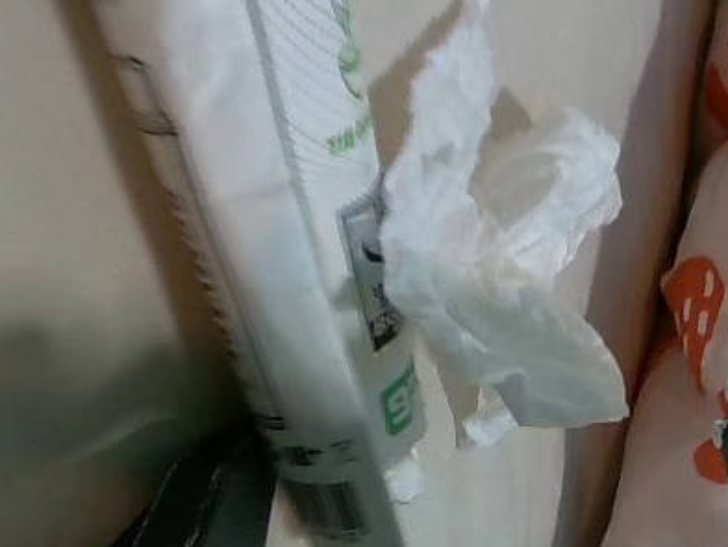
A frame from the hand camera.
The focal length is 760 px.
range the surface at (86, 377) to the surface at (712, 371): 200 mm
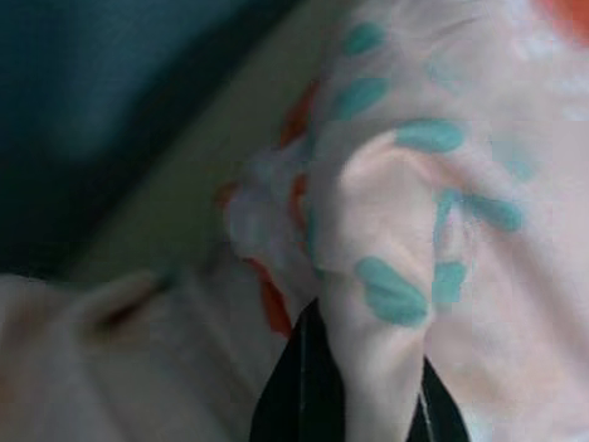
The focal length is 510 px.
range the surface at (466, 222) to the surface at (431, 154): 19 mm
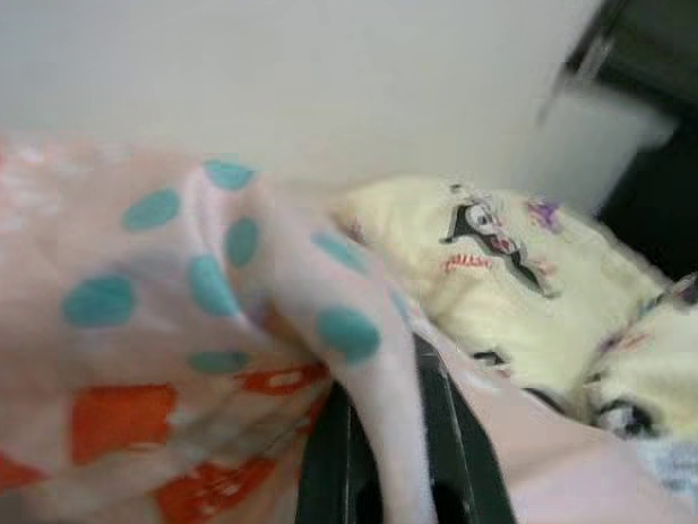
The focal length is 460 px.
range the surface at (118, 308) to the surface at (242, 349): 24 mm
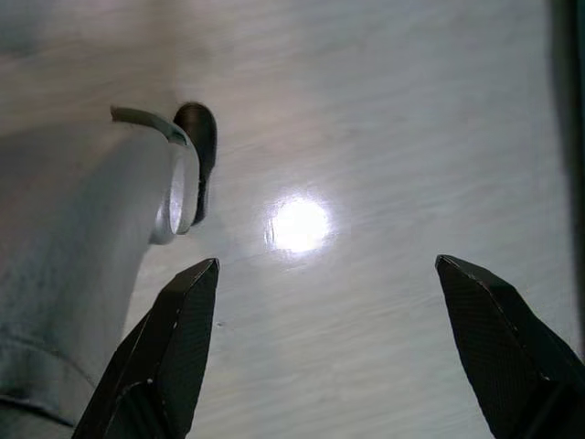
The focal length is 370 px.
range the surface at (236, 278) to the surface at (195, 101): 283 mm
